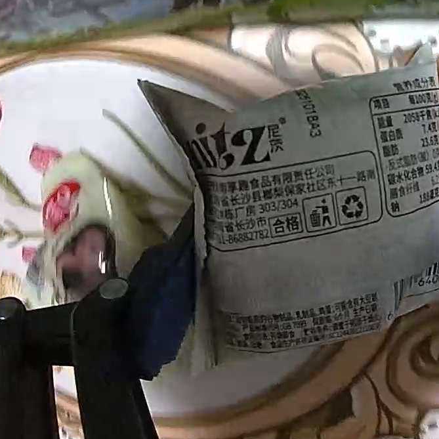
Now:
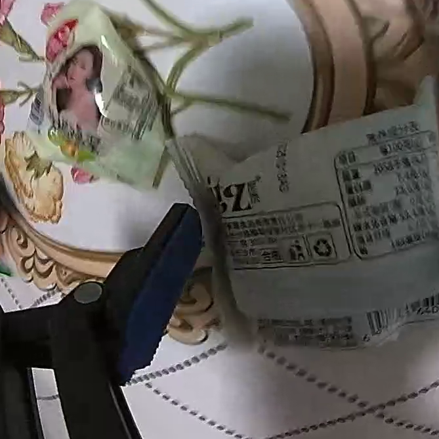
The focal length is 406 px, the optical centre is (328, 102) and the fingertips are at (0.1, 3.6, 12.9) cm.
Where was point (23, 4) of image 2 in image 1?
[8, 138]
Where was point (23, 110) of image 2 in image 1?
[13, 253]
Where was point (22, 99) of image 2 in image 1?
[10, 240]
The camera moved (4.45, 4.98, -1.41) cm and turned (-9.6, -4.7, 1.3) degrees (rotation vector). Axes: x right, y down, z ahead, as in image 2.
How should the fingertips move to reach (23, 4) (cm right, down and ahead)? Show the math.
In image 1: (8, 138)
Lens distortion: too large to triangulate
Depth ≈ 14.8 cm
Right of the camera ≈ -14.5 cm
Down from the camera ≈ -4.7 cm
From the fingertips = (right, down, depth) - fingertips = (-14.5, -4.7, 14.8) - (0.1, 3.6, 12.9) = (-14.6, -8.3, 1.9) cm
Is that point where the fingertips would close? no
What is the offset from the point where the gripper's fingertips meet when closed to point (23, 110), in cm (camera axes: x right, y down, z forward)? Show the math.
In image 1: (13, 253)
Lens distortion: too large to triangulate
Depth ≈ 15.2 cm
Right of the camera ≈ -14.4 cm
Down from the camera ≈ 0.4 cm
From the fingertips = (right, down, depth) - fingertips = (-14.4, 0.4, 15.2) - (0.1, 3.6, 12.9) = (-14.5, -3.2, 2.3) cm
Is that point where the fingertips would close? no
